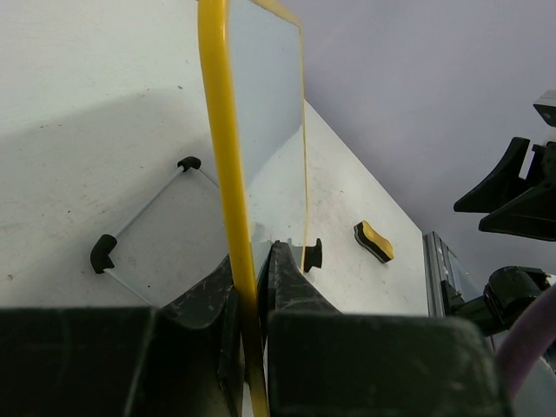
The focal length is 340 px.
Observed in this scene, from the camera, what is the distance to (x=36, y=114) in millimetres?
241

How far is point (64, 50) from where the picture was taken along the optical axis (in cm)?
29.7

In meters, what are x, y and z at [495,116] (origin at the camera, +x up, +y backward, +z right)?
(0.193, -0.687, 0.456)

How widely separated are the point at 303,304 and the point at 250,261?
2.1 cm

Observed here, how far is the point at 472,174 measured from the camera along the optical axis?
2.446 ft

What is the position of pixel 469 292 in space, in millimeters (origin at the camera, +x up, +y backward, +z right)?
(-183, -768, 450)

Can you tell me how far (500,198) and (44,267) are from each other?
0.50 meters

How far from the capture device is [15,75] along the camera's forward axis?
0.811 ft

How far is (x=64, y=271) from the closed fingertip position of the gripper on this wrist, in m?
0.13

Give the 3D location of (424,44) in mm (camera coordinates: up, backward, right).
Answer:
(335, -676, 306)

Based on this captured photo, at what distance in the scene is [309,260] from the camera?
0.36 m

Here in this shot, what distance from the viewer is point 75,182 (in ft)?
0.77

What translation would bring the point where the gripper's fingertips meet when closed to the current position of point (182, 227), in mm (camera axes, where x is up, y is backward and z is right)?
(4, -131, -68)

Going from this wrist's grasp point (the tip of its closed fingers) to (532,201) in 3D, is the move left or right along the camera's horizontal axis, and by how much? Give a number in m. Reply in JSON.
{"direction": "right", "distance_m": 0.296}

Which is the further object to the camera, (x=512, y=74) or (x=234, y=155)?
(x=512, y=74)

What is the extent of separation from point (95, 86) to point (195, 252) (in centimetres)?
17.4

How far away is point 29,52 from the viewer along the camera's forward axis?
268 mm

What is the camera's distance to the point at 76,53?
1.008 feet

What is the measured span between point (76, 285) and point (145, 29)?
34.9cm

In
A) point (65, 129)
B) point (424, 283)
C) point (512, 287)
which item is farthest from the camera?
point (424, 283)

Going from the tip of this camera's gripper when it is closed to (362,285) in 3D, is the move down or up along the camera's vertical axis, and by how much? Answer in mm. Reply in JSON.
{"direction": "down", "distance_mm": 78}

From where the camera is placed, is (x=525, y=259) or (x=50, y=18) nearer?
(x=50, y=18)

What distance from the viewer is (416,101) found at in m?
0.72

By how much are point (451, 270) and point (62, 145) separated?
0.78 metres

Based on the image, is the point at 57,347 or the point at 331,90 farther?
the point at 331,90

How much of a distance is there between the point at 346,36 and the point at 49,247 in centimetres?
70.9

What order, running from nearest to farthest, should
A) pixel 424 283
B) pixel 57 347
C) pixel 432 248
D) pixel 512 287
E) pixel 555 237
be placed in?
pixel 57 347
pixel 555 237
pixel 512 287
pixel 424 283
pixel 432 248
